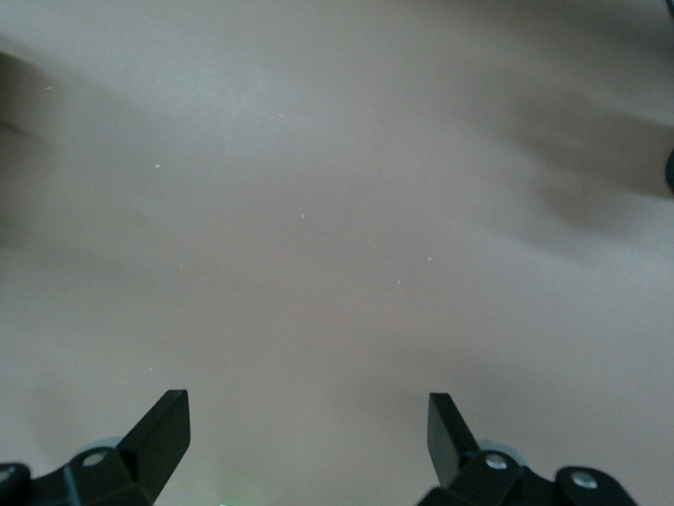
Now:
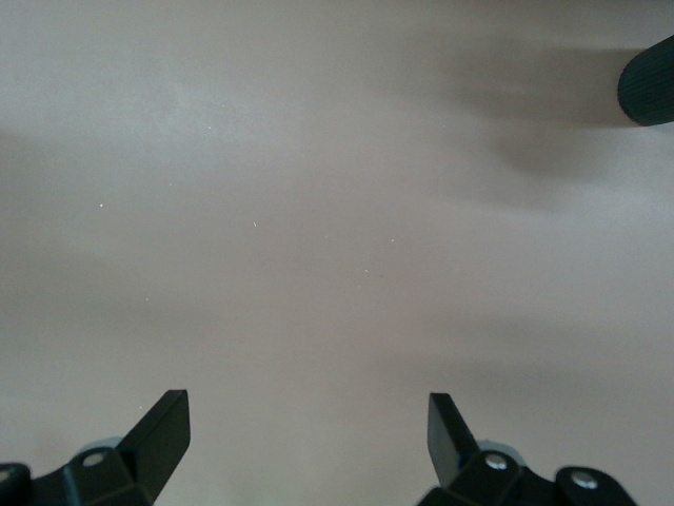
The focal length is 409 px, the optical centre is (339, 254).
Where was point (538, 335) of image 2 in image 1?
[545, 375]
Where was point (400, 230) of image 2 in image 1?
[439, 250]
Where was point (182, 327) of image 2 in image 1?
[209, 299]
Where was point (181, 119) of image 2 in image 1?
[254, 101]
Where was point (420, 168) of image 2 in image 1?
[470, 196]
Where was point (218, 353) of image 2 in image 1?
[238, 331]
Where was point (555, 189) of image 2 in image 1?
[589, 242]
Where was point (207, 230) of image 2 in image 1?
[255, 211]
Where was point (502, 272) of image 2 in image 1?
[524, 309]
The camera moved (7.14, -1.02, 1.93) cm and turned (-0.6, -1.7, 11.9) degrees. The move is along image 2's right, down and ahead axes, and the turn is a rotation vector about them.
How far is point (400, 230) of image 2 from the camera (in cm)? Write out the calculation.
In image 1: (439, 250)
Lens distortion: small
Corrected for the turn = (439, 250) rotated by (0.6, 1.7, -11.9) degrees = (448, 224)
Disparity in x = 448 - 400 = 48 px
Pixels from centre = 448 - 339 = 109 px
Depth = (focal length * move right - pixels from centre * move ahead) / disparity = (409 * 7.14 - 109 * 1.93) / 48 = (2920.26 - 210.37) / 48 = 2709.89 / 48 = 56.5 cm
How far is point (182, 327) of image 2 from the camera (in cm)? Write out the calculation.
In image 1: (209, 299)
Lens distortion: small
Corrected for the turn = (209, 299) rotated by (0.6, 1.7, -11.9) degrees = (234, 319)
Disparity in x = 234 - 182 = 52 px
Pixels from centre = 234 - 339 = -105 px
Depth = (focal length * move right - pixels from centre * move ahead) / disparity = (409 * 7.14 - (-105) * 1.93) / 52 = (2920.26 - (-202.65)) / 52 = 3122.91 / 52 = 60.1 cm
